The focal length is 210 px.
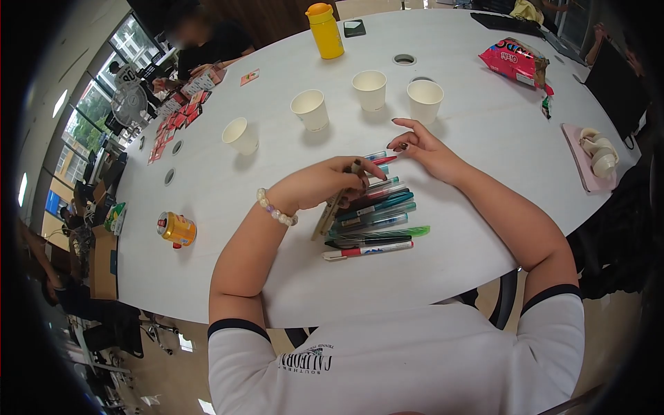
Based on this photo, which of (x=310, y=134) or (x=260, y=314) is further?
(x=310, y=134)

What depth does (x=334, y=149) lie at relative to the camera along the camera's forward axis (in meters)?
0.414

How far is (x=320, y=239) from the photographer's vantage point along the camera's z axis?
0.344m

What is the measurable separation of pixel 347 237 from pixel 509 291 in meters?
0.426

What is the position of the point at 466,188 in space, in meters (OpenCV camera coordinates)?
(0.193, -0.006, 0.291)

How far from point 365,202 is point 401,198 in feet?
0.198

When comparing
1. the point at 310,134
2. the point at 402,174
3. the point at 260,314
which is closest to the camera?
the point at 260,314

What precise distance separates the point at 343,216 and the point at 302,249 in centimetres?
8.9

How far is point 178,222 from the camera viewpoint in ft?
1.146

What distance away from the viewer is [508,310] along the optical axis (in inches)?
13.52

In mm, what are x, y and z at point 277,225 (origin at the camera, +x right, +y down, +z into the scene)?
(-90, 45, 281)

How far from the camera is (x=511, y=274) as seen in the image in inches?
13.93

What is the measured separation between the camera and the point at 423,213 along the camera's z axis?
1.072 ft

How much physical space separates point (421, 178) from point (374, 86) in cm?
20.6

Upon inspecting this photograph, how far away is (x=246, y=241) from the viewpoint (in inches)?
10.34

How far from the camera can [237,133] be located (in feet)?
1.303

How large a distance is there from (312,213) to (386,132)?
214mm

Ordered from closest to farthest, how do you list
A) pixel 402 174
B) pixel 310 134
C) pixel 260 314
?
pixel 260 314 < pixel 402 174 < pixel 310 134

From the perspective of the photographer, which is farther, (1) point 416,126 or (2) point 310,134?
(2) point 310,134

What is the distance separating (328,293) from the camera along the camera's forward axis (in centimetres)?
30.1

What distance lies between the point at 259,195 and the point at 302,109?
218mm

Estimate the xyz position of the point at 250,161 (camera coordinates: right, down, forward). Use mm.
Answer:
(-208, -70, 446)
